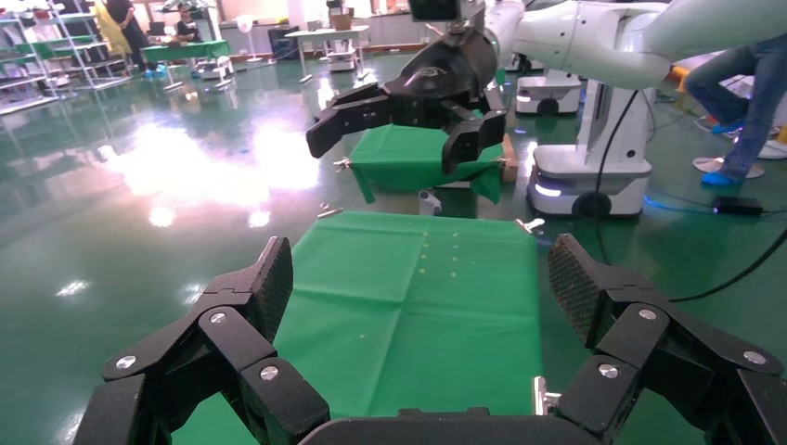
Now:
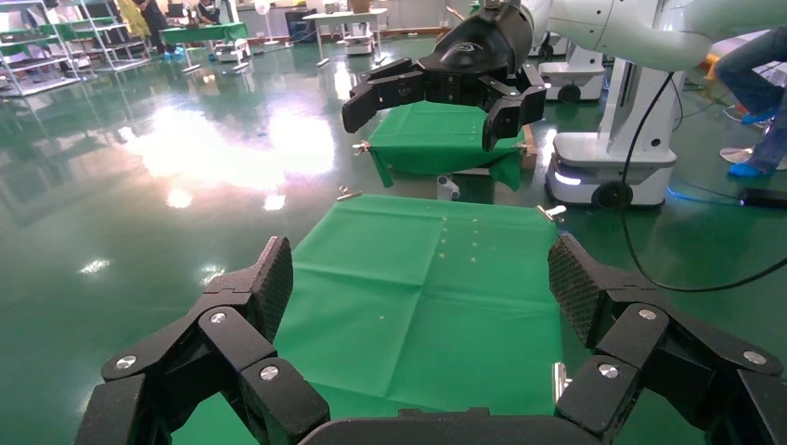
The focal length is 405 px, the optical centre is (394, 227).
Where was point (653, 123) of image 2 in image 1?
[628, 135]
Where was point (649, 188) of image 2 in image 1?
[626, 198]
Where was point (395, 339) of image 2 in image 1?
[377, 357]
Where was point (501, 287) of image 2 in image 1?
[482, 302]
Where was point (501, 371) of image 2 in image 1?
[482, 386]
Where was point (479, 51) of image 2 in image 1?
[442, 76]
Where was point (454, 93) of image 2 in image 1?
[418, 116]
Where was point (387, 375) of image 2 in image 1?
[368, 393]
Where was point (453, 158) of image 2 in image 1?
[433, 173]
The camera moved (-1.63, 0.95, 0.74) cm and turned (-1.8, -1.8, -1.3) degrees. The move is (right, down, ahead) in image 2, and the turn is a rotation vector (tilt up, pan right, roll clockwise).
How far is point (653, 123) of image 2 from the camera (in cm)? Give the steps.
In image 1: (628, 135)
Lens distortion: small
Corrected for the turn = (628, 135) rotated by (1.8, 1.8, 1.3) degrees = (649, 125)
Shift in x = 649 - 653 = -4 px, too small to triangulate
Estimated depth ~ 159.5 cm
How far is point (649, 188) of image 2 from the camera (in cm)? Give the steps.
In image 1: (626, 198)
Lens distortion: small
Corrected for the turn = (626, 198) rotated by (1.8, 1.8, 1.3) degrees = (645, 190)
Shift in x = 645 - 649 = -4 px, too small to triangulate
Estimated depth ~ 172.9 cm
